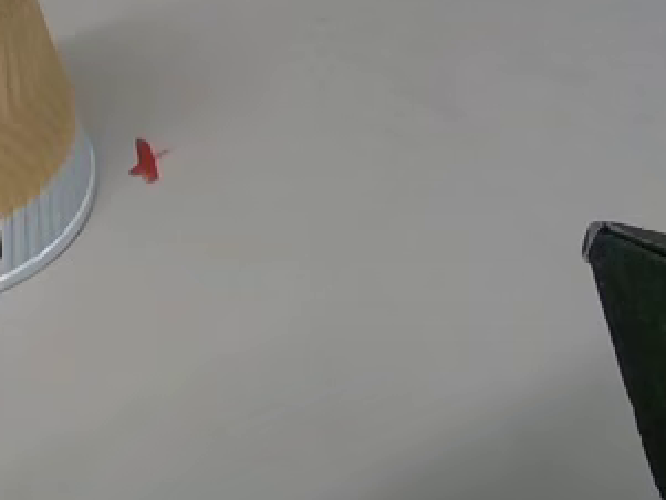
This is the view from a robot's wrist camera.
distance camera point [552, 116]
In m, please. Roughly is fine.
~0.25 m

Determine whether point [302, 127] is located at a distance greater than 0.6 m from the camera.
No

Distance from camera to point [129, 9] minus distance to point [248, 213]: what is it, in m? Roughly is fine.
~0.05 m

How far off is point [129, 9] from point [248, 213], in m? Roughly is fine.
~0.09 m

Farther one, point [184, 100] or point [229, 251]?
Point [184, 100]

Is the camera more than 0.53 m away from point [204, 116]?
No

